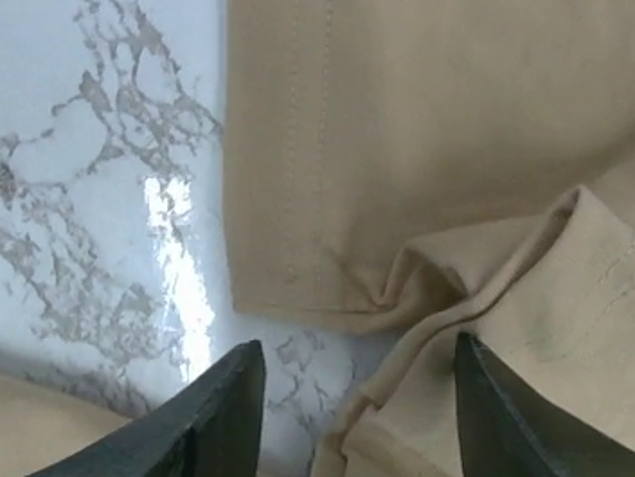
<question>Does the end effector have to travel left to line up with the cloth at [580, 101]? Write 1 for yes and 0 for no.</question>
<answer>0</answer>
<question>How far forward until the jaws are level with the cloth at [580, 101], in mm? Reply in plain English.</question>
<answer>In the gripper's forward direction, the gap from the tips to the cloth at [580, 101] measures 52 millimetres.</answer>
